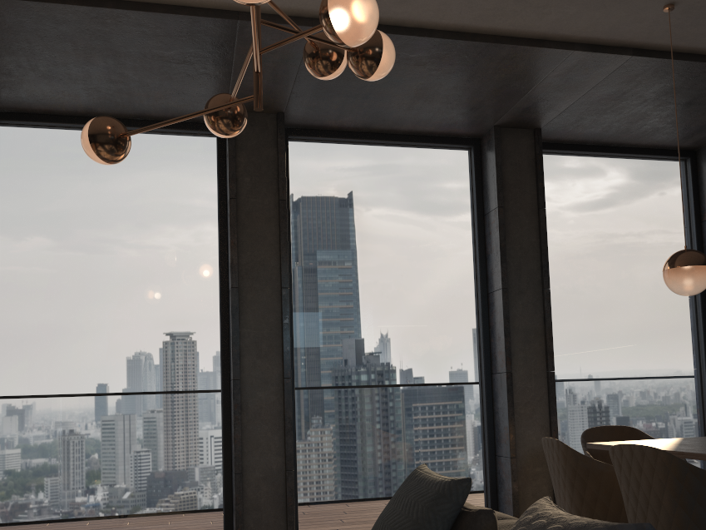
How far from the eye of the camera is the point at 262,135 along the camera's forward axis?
16.7 feet

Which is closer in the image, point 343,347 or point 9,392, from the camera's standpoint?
point 9,392

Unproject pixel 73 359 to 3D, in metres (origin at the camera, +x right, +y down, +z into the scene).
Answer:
(-1.83, 0.62, 4.82)

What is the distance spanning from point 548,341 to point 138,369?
113 inches

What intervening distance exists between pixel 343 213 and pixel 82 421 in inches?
90.1

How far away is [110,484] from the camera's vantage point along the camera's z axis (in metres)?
4.72

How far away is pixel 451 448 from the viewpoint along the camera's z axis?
5252 mm

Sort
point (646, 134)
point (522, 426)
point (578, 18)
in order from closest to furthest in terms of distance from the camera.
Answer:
1. point (578, 18)
2. point (522, 426)
3. point (646, 134)

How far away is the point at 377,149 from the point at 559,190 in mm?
1493

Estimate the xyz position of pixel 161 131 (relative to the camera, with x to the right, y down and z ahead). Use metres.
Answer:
(-1.32, -0.91, 5.23)

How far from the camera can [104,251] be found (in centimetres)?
499

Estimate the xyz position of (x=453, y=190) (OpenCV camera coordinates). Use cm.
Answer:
(76, -56, 563)

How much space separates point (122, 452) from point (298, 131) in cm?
254

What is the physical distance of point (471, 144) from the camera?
18.7ft

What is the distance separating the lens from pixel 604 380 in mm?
5617

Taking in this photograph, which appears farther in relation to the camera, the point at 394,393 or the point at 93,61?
the point at 394,393

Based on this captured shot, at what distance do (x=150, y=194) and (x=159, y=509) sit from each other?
2125 mm

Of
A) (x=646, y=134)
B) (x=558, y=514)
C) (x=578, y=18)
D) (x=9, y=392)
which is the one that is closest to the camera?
(x=558, y=514)

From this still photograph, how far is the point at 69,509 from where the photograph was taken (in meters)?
4.64

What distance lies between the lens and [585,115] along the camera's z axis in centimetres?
532

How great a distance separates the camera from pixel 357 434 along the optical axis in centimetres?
513

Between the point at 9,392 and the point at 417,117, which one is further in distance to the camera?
the point at 417,117

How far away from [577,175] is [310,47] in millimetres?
3371
